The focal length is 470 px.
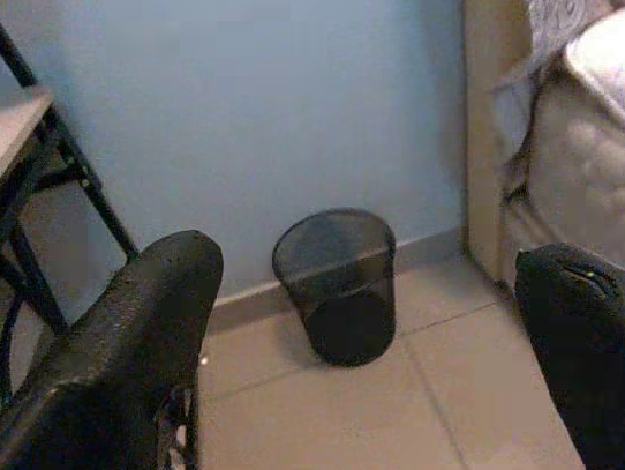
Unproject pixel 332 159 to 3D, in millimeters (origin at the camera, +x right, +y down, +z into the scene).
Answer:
(39, -144, 899)

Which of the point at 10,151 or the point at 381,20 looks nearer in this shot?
the point at 10,151

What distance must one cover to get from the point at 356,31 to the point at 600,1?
0.36 metres

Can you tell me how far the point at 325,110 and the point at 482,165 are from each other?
31.4 centimetres

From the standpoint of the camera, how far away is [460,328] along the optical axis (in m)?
0.97

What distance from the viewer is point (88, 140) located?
2.582ft

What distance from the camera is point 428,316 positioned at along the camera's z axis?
101.2cm

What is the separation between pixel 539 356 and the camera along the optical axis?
86mm

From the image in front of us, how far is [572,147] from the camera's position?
2.070 feet

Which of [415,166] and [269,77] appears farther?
[415,166]

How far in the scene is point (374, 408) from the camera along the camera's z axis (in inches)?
35.12

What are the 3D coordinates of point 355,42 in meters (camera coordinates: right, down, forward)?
(0.074, -0.329, 0.789)

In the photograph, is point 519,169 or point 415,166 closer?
point 519,169

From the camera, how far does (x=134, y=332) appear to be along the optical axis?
0.212 feet

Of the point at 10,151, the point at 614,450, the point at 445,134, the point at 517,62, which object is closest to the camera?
the point at 614,450

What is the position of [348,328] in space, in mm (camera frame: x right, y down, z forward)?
(70, 179, 900)

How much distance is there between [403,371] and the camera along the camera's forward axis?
93.2 centimetres

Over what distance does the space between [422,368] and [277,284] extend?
0.36 meters

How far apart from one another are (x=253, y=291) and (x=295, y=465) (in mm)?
368

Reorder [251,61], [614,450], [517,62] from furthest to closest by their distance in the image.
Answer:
[251,61] → [517,62] → [614,450]

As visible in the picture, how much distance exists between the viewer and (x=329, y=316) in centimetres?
88.8

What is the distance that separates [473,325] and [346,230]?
1.081 feet

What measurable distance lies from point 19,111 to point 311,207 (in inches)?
20.38
